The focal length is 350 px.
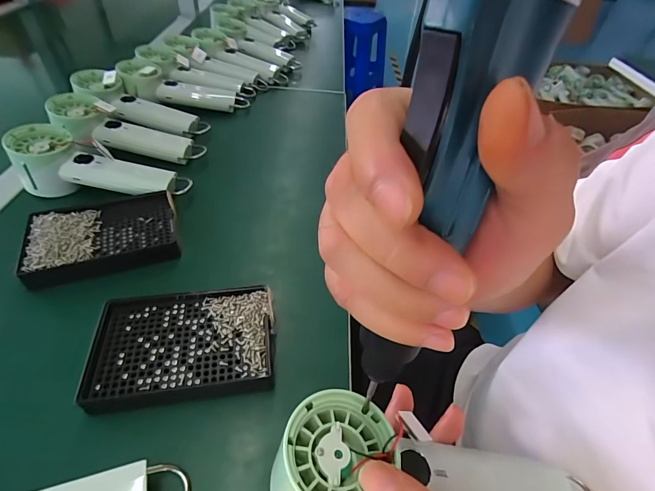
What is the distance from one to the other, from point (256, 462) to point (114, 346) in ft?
0.480

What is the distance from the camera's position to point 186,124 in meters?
0.516

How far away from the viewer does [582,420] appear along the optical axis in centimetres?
23.4

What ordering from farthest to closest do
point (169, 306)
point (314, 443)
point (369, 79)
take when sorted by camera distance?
point (369, 79)
point (169, 306)
point (314, 443)

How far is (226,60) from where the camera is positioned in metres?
0.674

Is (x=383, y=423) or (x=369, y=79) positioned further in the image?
(x=369, y=79)

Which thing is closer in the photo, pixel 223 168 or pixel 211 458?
pixel 211 458

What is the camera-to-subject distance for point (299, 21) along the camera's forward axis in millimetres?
917

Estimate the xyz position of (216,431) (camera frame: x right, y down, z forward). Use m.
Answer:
(-0.082, 0.138, 0.260)

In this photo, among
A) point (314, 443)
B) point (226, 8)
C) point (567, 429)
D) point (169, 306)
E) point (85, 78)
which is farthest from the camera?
point (226, 8)

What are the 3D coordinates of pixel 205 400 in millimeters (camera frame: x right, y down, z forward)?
(-94, 120, 274)

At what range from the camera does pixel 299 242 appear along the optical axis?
1.286ft

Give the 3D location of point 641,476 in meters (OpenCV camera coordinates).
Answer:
(0.178, 0.131, 0.200)

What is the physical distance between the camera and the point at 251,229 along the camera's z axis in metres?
0.410

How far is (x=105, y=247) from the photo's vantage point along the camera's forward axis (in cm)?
35.6

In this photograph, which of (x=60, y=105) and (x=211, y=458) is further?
(x=60, y=105)

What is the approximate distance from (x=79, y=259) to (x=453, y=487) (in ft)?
1.192

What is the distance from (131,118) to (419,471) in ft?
1.831

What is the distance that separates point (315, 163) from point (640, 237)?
0.388 m

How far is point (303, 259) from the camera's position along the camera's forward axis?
37.1 centimetres

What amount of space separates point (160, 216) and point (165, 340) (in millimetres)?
158

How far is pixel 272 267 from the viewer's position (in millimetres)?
364

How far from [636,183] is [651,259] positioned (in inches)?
2.14
